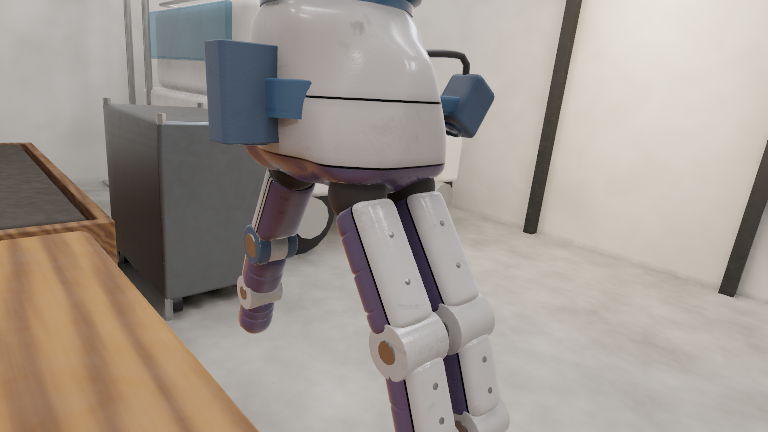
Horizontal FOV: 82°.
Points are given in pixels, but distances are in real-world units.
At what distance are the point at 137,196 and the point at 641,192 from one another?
139.67 inches

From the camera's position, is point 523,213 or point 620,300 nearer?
point 620,300

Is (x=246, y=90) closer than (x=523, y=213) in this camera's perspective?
Yes

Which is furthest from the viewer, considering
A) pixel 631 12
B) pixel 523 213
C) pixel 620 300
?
pixel 523 213

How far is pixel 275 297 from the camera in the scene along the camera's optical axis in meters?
0.24

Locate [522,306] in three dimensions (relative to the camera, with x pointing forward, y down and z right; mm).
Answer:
(2663, 543, 832)

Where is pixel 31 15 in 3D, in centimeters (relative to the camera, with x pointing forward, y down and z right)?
(386.3, -174.6, -307.0)

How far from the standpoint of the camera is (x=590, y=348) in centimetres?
226.5

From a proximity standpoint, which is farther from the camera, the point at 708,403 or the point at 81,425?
the point at 708,403

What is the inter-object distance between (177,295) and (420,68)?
228.1cm

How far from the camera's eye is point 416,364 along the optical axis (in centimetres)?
12.6

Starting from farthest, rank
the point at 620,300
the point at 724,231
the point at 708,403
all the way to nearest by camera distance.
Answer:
1. the point at 724,231
2. the point at 620,300
3. the point at 708,403

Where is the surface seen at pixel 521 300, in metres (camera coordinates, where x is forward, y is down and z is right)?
(2.743, 0.523, 0.850)

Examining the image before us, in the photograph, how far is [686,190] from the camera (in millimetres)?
3324

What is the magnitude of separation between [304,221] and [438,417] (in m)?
2.84

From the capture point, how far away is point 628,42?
3480 mm

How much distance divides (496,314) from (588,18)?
8.813ft

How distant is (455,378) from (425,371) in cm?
2.0

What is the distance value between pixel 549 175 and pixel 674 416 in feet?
8.46

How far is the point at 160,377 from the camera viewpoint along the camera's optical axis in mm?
464

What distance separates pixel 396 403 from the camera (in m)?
0.13

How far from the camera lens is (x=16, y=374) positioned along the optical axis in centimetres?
44.7

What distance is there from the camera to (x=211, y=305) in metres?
2.32
